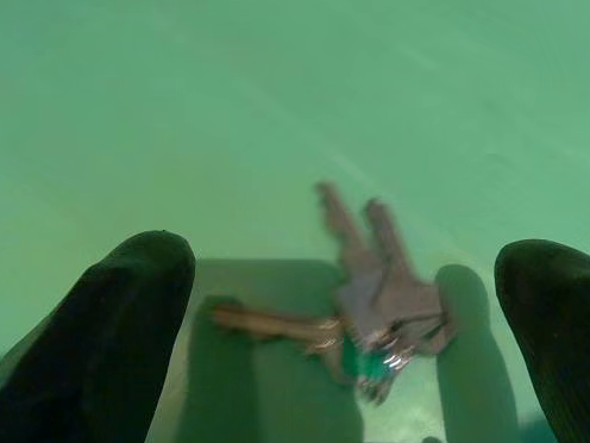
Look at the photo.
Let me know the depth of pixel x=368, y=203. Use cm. Roughly 14.1 cm
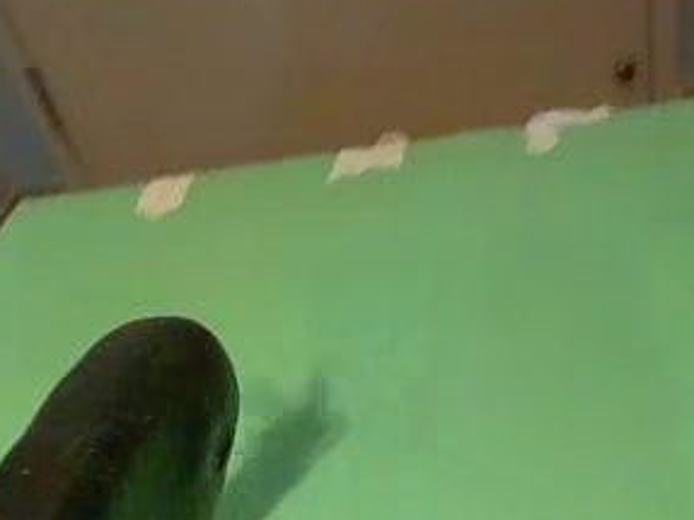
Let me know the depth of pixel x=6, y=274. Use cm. Roughly 62.2 cm
